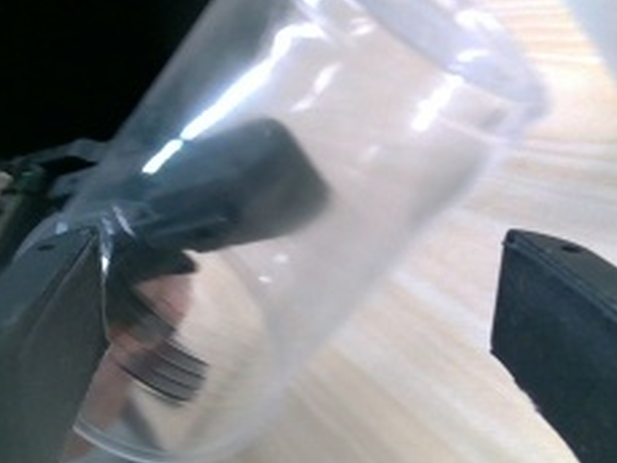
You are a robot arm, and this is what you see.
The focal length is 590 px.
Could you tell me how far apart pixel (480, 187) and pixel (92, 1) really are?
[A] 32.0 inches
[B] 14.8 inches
A
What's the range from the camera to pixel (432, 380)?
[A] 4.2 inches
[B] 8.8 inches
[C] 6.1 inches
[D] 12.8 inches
B
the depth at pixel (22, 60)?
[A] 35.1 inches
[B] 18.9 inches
A
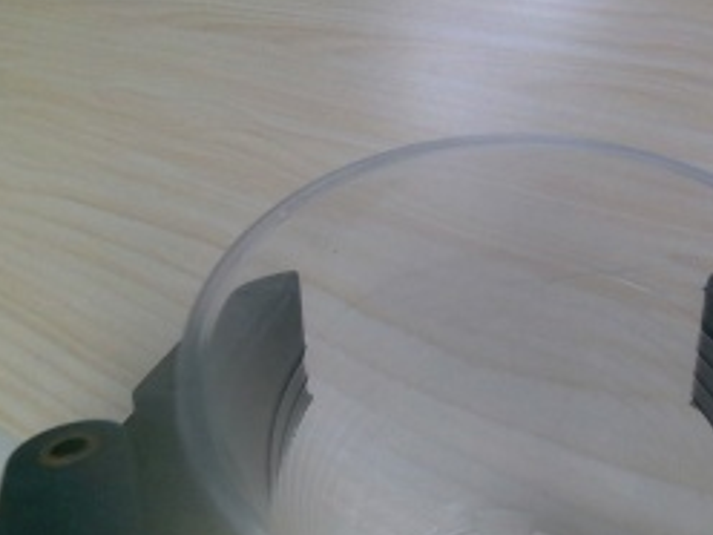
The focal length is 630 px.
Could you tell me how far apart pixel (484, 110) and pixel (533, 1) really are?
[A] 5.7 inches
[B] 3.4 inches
B
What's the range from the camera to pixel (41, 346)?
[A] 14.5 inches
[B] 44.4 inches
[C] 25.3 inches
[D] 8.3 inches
D
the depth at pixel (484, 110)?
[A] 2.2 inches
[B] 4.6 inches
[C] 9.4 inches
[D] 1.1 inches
C
